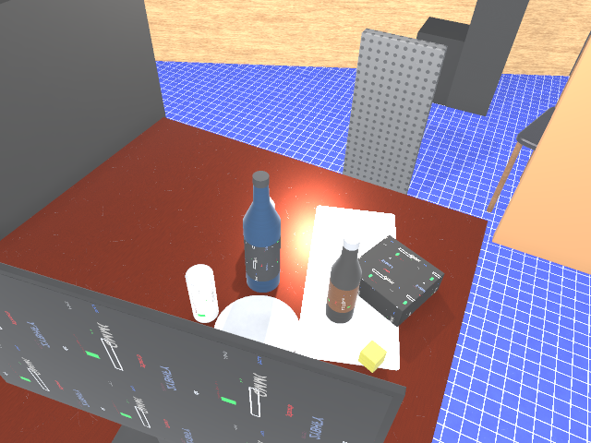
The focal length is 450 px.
The scene depth at the box at pixel x=396, y=280 is 38.3 inches.
The distance from the camera to the cube at pixel x=372, y=356 is 34.1 inches.
The surface at x=184, y=136 sits 56.2 inches from the camera.
Comparing the bottle at pixel x=344, y=281 and the surface at x=141, y=358, the smaller distance from the camera belongs to the surface at x=141, y=358.
